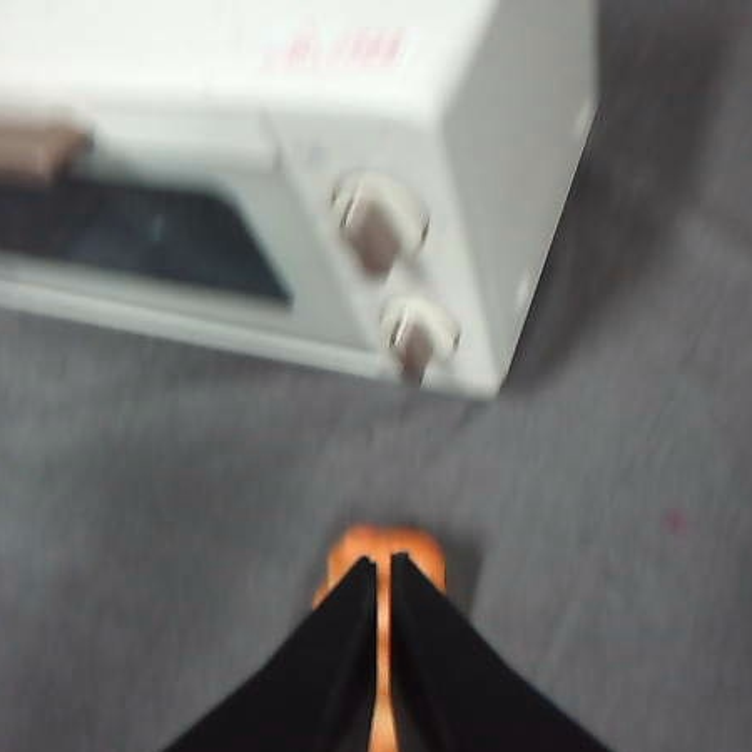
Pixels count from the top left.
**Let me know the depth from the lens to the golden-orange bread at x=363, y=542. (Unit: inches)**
13.6 inches

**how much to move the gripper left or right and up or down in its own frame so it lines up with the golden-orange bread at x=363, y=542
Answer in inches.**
left 0.3 inches / down 4.5 inches

